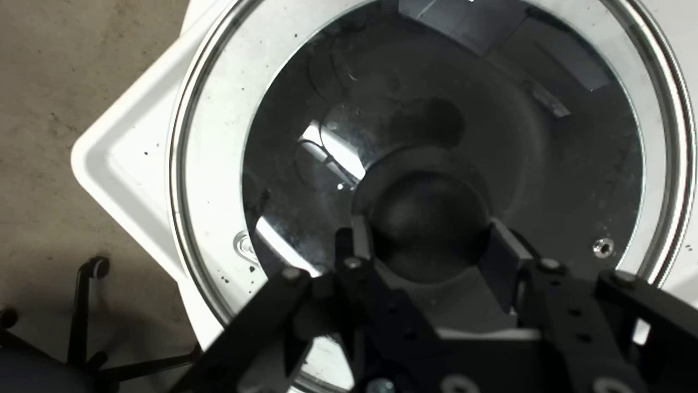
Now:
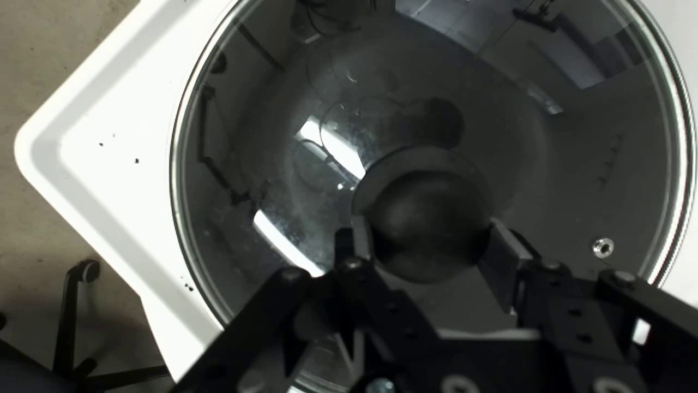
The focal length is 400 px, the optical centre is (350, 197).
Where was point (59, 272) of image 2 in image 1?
[70, 269]
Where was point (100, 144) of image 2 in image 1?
[145, 153]
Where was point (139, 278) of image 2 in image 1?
[182, 272]
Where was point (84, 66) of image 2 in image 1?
[135, 85]
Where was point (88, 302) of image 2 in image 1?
[99, 298]
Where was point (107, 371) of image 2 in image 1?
[119, 364]
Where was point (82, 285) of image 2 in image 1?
[93, 282]
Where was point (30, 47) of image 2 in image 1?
[38, 50]
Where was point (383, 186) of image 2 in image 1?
moved
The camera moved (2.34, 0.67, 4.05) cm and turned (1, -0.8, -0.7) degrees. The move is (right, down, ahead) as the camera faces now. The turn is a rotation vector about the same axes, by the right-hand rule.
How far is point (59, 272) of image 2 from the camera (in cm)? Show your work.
Match in image 1: (70, 269)
Lens distortion: small
With the camera's turn undone = (70, 269) rotated by (-1, 0.8, 0.7) degrees = (76, 272)
Disparity in x = 76 − 59 = 17 px
Pixels from centre = 76 − 350 = -274 px
Depth = (focal length × move right − pixels from centre × move ahead) / disparity = (400 × 2.34 − (-274) × 4.05) / 17 = (936 − (-1109.7)) / 17 = 2045.7 / 17 = 120.3 cm
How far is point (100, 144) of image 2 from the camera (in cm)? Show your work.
Match in image 1: (145, 153)
Lens distortion: small
With the camera's turn undone = (145, 153) rotated by (-1, 0.8, 0.7) degrees = (153, 158)
Disparity in x = 153 − 100 = 53 px
Pixels from centre = 153 − 350 = -197 px
Depth = (focal length × move right − pixels from centre × move ahead) / disparity = (400 × 2.34 − (-197) × 4.05) / 53 = (936 − (-797.85)) / 53 = 1733.85 / 53 = 32.7 cm
